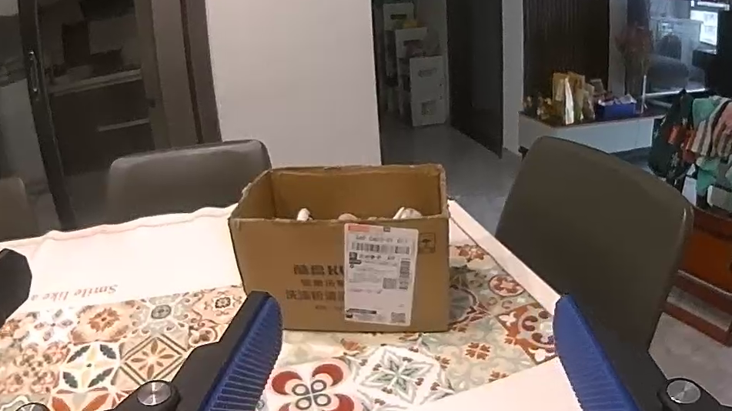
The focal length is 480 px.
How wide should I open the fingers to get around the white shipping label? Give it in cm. 7.2
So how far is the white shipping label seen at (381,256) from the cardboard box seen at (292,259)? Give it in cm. 9.4
